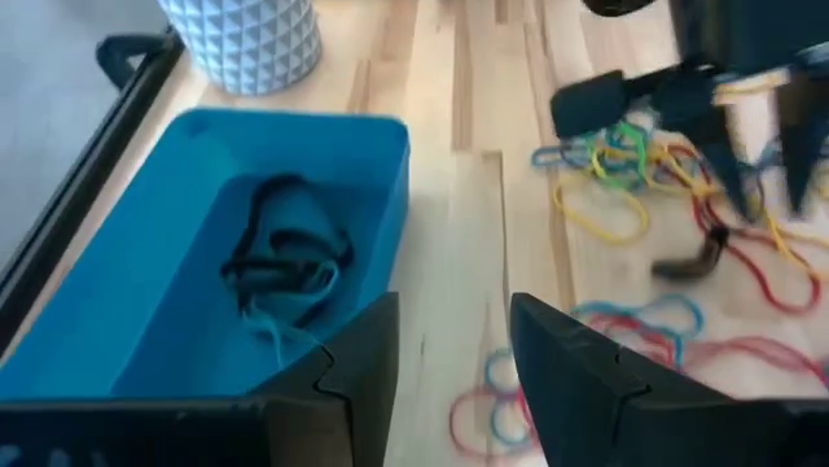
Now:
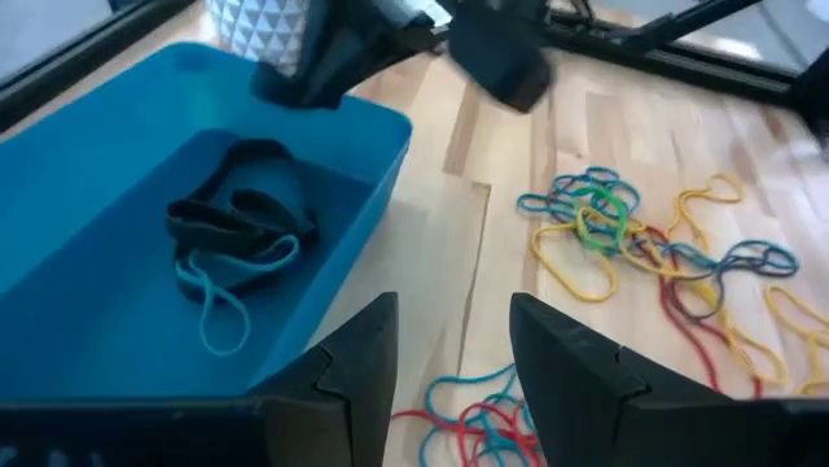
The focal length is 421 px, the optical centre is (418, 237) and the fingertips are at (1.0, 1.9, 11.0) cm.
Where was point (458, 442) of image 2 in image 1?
[522, 410]
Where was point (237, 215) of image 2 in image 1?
[279, 257]
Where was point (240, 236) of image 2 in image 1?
[286, 277]
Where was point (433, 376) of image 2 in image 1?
[488, 350]
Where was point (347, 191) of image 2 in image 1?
[366, 199]
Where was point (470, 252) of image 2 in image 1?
[496, 224]
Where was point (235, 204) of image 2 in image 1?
[274, 246]
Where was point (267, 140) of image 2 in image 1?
[283, 175]
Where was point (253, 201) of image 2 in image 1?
[288, 237]
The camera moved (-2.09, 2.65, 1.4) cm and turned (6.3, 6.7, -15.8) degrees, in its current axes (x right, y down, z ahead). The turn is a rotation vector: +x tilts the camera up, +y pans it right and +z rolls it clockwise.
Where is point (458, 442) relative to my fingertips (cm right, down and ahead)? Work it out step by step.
Same point in image 1: (522, 410)
Lens distortion: small
Without the rotation = (522, 410) rotated by (-6.3, -6.7, 15.8) degrees = (417, 480)
Parallax in x = 417 - 458 = -41 px
Pixels from centre = 417 - 418 = -1 px
Depth = (focal length * move right - pixels from centre * move ahead) / parallax = (421 * (-2.09) - (-1) * 1.4) / (-41) = (-879.89 - (-1.4)) / (-41) = -878.49 / (-41) = 21.4 cm
Right of the camera = (x - centre x) * depth / focal length = (458 - 418) * 21.4 / 421 = 2.0 cm
Down from the camera = (y - centre y) * depth / focal length = (442 - 237) * 21.4 / 421 = 10.4 cm
Offset = (right, down, depth) - fingertips = (2.0, 10.4, 21.4) - (1.0, 1.9, 11.0) = (1.0, 8.5, 10.4) cm
Would the fingertips close on that exact spot? no
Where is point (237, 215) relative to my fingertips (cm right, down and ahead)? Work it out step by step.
Same point in image 1: (279, 257)
Lens distortion: small
Without the rotation = (279, 257) rotated by (-6.3, -6.7, 15.8) degrees = (215, 257)
Parallax in y = 257 - 215 = 42 px
Pixels from centre = 257 - 237 = 20 px
Depth = (focal length * move down - pixels from centre * move ahead) / parallax = (421 * 2.65 - 20 * 1.4) / 42 = (1115.65 - 28) / 42 = 1087.65 / 42 = 25.9 cm
Right of the camera = (x - centre x) * depth / focal length = (237 - 418) * 25.9 / 421 = -11.1 cm
Down from the camera = (y - centre y) * depth / focal length = (215 - 237) * 25.9 / 421 = -1.4 cm
Offset = (right, down, depth) - fingertips = (-11.1, -1.4, 25.9) - (1.0, 1.9, 11.0) = (-12.1, -3.3, 14.9) cm
Would the fingertips close on that exact spot? no
